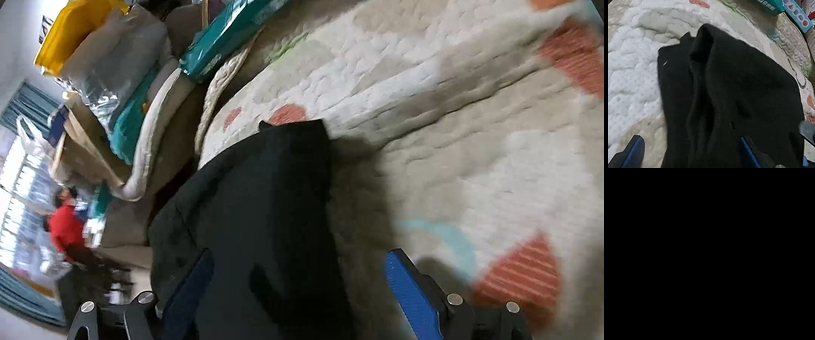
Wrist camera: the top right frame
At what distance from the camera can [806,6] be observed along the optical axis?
0.482 meters

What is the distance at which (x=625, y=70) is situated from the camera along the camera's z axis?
125mm

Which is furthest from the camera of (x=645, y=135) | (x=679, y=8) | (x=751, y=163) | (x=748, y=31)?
(x=748, y=31)

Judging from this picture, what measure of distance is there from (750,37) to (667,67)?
0.235 m

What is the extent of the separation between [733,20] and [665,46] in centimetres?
19.9

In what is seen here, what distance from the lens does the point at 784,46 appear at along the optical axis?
0.471 meters

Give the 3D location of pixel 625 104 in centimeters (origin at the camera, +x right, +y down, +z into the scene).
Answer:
(-7.1, 1.6, 11.1)

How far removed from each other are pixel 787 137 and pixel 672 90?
0.435 ft

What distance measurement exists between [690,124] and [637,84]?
0.195 feet

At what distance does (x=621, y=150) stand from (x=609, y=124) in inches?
0.90

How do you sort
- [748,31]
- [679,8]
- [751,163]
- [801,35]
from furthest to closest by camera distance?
1. [801,35]
2. [748,31]
3. [679,8]
4. [751,163]

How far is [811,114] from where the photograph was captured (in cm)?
35.5

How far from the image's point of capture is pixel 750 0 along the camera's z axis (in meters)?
0.363

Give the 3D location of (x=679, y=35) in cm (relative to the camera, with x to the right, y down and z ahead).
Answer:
(-3.8, -6.1, 18.1)

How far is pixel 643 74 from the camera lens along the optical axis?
0.436 feet

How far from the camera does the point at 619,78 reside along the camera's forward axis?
0.118 m

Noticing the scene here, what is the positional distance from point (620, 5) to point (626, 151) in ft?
0.615

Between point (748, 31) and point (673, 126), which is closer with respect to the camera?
point (673, 126)

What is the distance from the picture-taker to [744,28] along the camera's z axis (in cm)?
32.4

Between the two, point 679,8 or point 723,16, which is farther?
point 723,16

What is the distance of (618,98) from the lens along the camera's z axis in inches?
4.34

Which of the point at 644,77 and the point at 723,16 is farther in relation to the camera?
the point at 723,16

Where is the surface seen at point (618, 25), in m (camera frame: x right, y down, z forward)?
(-0.105, -0.070, 0.144)
